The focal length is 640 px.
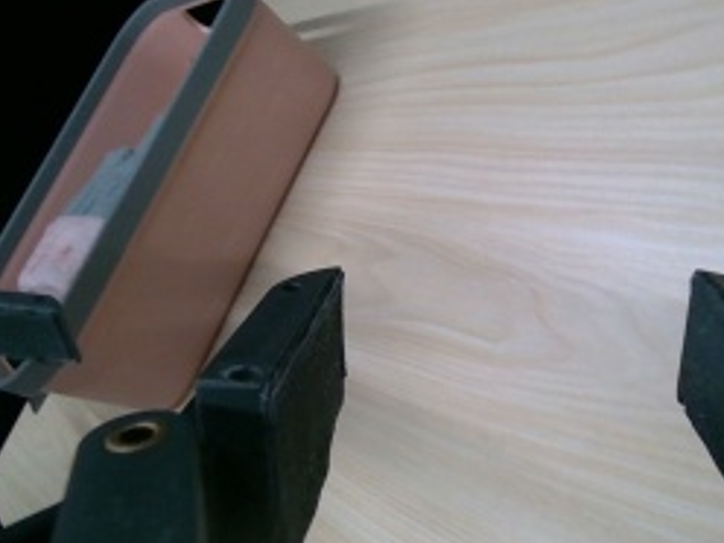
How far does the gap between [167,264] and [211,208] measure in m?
0.04

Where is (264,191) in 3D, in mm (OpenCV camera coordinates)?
(-58, -49, 400)

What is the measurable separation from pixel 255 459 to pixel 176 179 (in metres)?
0.31

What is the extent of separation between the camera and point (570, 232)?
0.786 ft

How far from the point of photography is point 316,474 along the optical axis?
3.41 inches

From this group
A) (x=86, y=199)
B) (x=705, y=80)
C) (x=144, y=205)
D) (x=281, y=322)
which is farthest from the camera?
(x=86, y=199)

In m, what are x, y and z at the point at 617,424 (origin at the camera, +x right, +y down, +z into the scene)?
(0.083, 0.050, 0.196)

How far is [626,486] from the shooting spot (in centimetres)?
18.6

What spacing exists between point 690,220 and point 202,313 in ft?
0.92

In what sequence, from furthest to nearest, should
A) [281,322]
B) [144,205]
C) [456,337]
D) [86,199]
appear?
[86,199] → [144,205] → [456,337] → [281,322]

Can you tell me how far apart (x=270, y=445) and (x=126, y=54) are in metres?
0.51

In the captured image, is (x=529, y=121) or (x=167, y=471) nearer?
(x=167, y=471)

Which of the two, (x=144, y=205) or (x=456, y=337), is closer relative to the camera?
(x=456, y=337)

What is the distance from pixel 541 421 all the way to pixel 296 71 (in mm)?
272

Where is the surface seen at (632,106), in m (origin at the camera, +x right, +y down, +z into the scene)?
(0.108, -0.066, 0.241)

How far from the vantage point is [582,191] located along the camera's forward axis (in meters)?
0.24

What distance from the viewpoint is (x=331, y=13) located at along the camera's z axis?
0.48 meters

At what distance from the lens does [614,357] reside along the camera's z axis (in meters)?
0.21

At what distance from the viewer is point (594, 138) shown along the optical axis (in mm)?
249

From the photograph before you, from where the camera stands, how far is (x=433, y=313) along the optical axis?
0.908 ft

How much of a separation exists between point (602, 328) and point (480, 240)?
0.08 metres

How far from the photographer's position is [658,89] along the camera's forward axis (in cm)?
23.5

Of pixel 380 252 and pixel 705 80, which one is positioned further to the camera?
pixel 380 252
